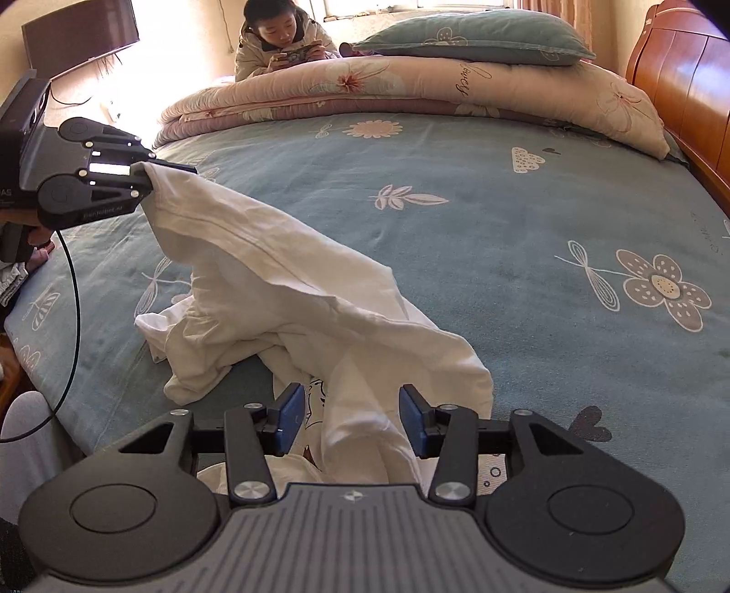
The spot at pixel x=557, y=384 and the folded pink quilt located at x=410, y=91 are 83.7 cm apart.
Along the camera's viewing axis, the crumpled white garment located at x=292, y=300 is 20.6 cm out.
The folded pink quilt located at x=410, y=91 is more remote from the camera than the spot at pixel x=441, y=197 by 28.7 cm.
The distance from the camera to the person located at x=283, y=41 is 96.6 cm.
